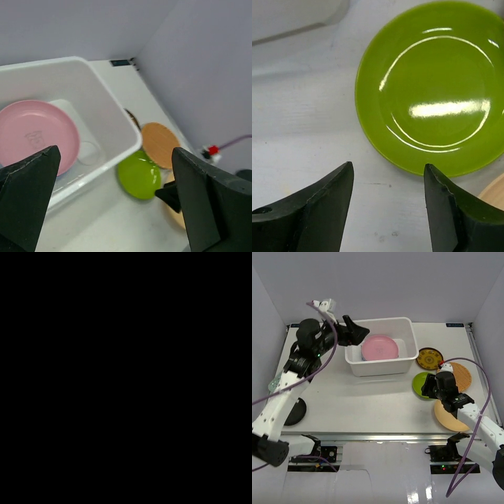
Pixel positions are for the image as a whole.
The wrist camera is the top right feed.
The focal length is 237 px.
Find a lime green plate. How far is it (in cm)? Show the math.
Pixel: (443, 85)
Edge pixels: (407, 10), (469, 171)
Span in pixels = √((469 − 407)² + (171 − 10)²) = 173 px
Physical span ≈ 15.0 cm
Depth = focal length × physical span / span in pixels = 237 × 15.0 / 173 = 20.5 cm
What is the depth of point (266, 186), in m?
0.269
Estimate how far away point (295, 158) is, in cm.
25.8
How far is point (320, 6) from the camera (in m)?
0.228
